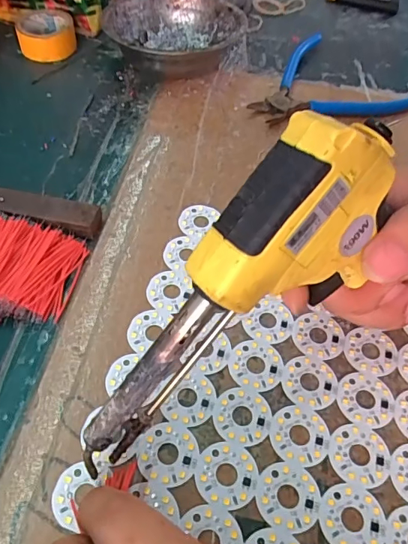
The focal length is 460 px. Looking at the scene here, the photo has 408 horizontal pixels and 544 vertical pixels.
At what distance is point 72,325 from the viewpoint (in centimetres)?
26.9

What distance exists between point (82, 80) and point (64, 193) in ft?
0.473

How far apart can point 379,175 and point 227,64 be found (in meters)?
0.307

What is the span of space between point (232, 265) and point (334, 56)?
388 mm

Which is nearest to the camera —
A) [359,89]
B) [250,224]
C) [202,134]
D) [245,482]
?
[250,224]

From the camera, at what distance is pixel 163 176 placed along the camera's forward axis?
34.4cm

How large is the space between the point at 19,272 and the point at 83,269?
3.9 cm

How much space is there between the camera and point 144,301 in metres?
0.282

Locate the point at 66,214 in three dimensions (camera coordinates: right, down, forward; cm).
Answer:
(-9.2, -3.8, 30.2)

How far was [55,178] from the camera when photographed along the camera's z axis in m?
0.344

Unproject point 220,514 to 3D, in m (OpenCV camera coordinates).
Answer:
(0.008, 0.114, 0.215)

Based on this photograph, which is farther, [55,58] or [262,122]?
[55,58]

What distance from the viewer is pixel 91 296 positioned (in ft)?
0.920

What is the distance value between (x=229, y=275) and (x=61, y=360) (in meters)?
0.131

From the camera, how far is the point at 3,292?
0.873ft

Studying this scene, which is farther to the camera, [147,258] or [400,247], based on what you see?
[147,258]

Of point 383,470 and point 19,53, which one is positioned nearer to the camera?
point 383,470

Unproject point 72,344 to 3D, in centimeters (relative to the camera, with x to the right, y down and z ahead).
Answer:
(-7.6, 4.2, 26.2)

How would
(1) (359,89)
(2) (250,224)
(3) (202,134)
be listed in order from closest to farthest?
1. (2) (250,224)
2. (3) (202,134)
3. (1) (359,89)

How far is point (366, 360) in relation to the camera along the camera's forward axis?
266 millimetres

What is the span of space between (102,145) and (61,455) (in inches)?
9.53

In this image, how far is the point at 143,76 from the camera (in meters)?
0.421

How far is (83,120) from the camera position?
38.6cm
